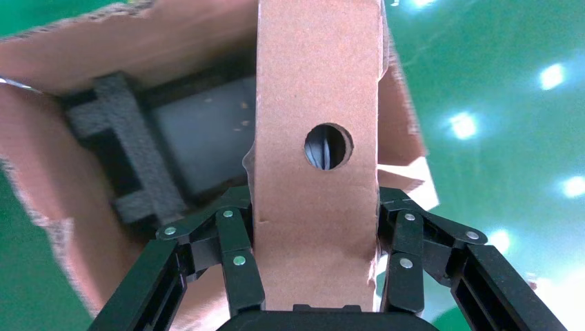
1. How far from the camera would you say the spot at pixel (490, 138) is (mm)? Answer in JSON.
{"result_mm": 675}
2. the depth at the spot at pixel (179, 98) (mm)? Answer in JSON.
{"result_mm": 527}
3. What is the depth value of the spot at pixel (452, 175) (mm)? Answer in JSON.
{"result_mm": 661}
